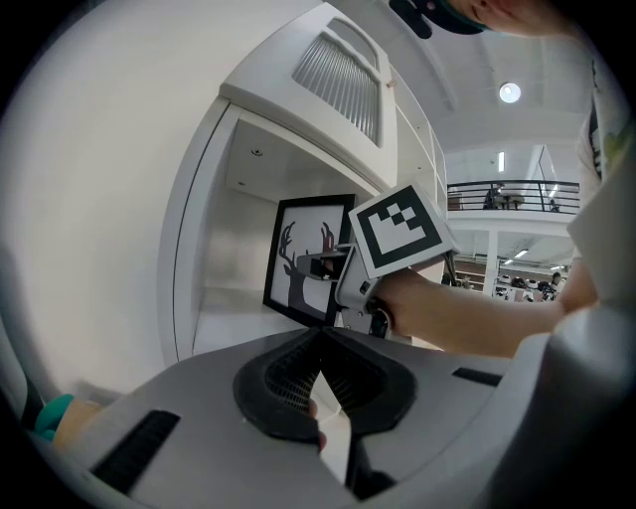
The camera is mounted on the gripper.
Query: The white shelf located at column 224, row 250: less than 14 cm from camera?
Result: no
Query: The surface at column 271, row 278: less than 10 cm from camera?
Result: no
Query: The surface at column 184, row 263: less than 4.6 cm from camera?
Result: no
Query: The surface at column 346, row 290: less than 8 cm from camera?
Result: no
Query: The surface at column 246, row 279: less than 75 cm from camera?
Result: yes
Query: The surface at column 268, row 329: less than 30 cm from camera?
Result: yes
